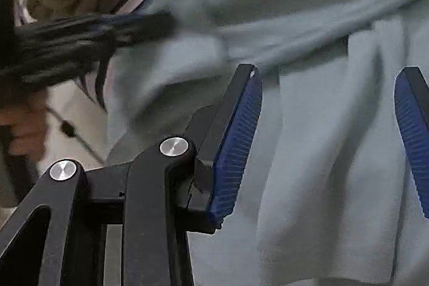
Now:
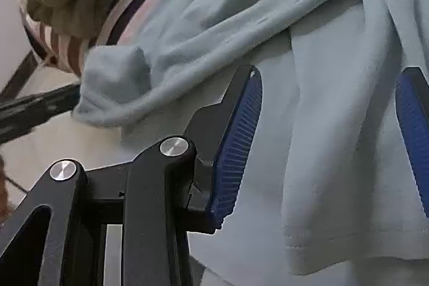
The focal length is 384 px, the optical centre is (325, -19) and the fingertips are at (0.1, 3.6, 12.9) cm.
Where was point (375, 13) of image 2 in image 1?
[358, 61]
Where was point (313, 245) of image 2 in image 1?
[284, 261]
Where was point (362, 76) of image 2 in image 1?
[341, 113]
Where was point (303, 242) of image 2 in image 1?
[275, 257]
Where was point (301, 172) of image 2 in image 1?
[278, 195]
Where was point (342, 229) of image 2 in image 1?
[310, 249]
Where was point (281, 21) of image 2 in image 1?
[270, 63]
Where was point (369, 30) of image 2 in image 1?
[351, 75]
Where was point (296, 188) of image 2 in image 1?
[272, 209]
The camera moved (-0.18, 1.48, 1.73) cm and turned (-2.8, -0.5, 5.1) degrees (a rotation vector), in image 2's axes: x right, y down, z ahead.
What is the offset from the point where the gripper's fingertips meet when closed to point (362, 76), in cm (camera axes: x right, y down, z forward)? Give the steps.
Match in image 1: (341, 113)
Lens distortion: too large to triangulate
Depth by eye ~ 17.6 cm
Right of the camera = (x - centre x) * depth / focal length = (362 - 325) * 17.6 / 384 = 1.7 cm
Down from the camera = (y - centre y) * depth / focal length = (76 - (-19)) * 17.6 / 384 = 4.4 cm
From the fingertips = (right, down, depth) - fingertips = (1.7, 4.4, 17.6) - (0.1, 3.6, 12.9) = (1.6, 0.8, 4.7) cm
Between the fingers? no
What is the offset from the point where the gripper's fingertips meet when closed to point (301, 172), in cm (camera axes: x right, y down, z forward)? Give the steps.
Match in image 1: (278, 195)
Lens distortion: too large to triangulate
Depth by eye ~ 14.6 cm
Right of the camera ~ -1.0 cm
Down from the camera ~ 8.0 cm
From the fingertips = (right, down, depth) - fingertips = (-1.0, 8.0, 14.6) - (0.1, 3.6, 12.9) = (-1.1, 4.4, 1.7) cm
Between the fingers? no
